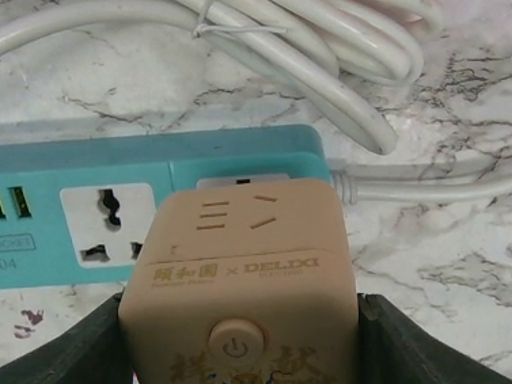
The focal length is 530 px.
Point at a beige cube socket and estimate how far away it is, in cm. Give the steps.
Location: (238, 311)
Edges: (123, 329), (356, 307)
Size in the image = √((356 − 123)² + (329 − 307)²) = 234 px
Real size ≈ 5.3 cm
Depth = focal length × real size / size in the image = 530 × 5.3 / 234 = 12.0 cm
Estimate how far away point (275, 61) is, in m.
0.165
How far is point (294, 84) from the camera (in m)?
0.193
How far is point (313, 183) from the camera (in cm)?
15.9
